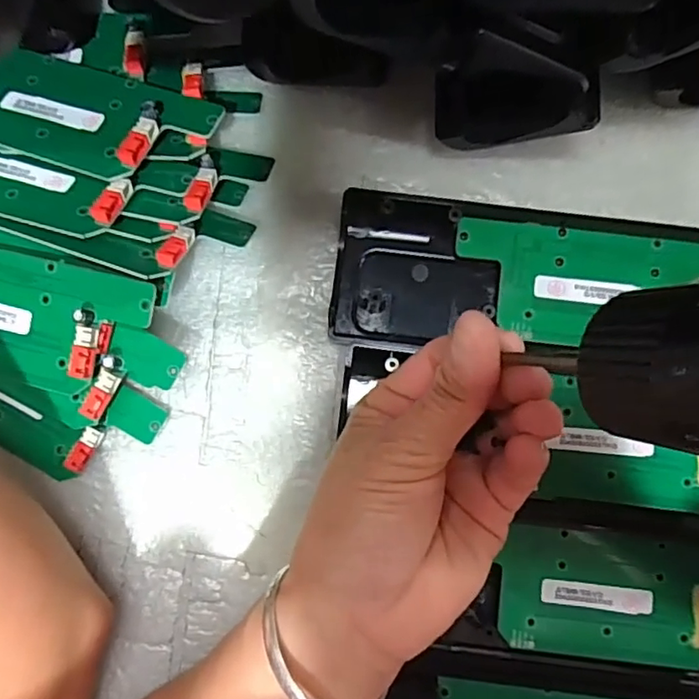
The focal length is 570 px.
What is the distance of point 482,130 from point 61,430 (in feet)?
0.777

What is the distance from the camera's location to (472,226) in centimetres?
27.3

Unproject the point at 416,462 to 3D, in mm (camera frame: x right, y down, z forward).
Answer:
(21, 35, 174)

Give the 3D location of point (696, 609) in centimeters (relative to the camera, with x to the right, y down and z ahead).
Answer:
(15.4, 11.6, 25.0)

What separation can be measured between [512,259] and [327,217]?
0.295 feet

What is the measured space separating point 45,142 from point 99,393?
112 mm

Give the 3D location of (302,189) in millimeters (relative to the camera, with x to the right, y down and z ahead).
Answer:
(-23, -77, 283)

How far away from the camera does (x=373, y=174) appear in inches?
11.23

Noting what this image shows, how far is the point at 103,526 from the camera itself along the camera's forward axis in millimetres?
260

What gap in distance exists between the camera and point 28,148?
24.8 cm

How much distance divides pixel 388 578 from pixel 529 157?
216mm

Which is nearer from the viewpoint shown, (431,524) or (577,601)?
(431,524)

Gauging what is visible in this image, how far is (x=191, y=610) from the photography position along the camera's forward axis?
25.5 centimetres

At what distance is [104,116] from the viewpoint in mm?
255

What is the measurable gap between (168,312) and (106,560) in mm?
122

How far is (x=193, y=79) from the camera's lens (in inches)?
10.46

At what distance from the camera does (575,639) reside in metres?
0.247

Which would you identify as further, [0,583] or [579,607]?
[579,607]

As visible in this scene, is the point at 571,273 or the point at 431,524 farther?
the point at 571,273

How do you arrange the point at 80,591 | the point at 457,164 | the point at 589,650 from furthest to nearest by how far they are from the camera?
the point at 457,164
the point at 589,650
the point at 80,591

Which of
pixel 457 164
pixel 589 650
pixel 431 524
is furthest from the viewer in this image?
pixel 457 164

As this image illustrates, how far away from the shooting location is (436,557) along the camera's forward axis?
0.615 feet

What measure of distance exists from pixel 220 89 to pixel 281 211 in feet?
0.231
